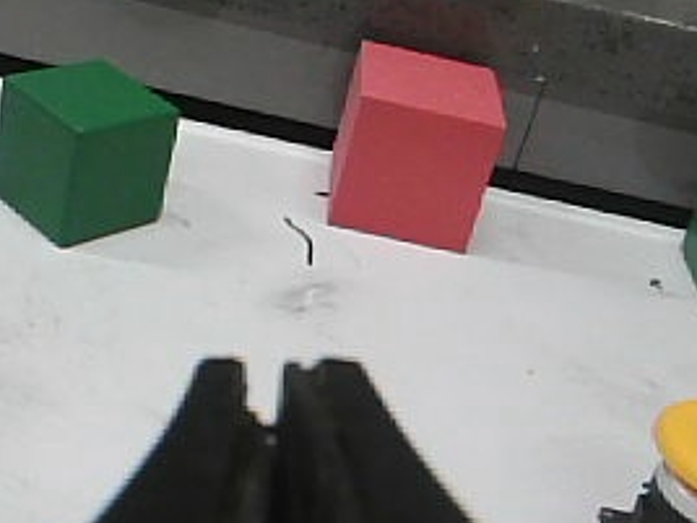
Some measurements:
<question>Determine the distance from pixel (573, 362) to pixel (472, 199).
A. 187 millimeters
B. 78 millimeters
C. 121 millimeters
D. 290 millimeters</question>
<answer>B</answer>
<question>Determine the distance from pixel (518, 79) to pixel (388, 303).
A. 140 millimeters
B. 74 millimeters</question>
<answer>A</answer>
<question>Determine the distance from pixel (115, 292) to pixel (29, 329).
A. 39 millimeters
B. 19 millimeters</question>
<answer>A</answer>
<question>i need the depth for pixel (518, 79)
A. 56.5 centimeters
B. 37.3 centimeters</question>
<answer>A</answer>
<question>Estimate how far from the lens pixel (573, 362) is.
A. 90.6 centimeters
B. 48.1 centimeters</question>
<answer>B</answer>
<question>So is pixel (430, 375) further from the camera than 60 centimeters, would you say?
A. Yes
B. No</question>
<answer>B</answer>
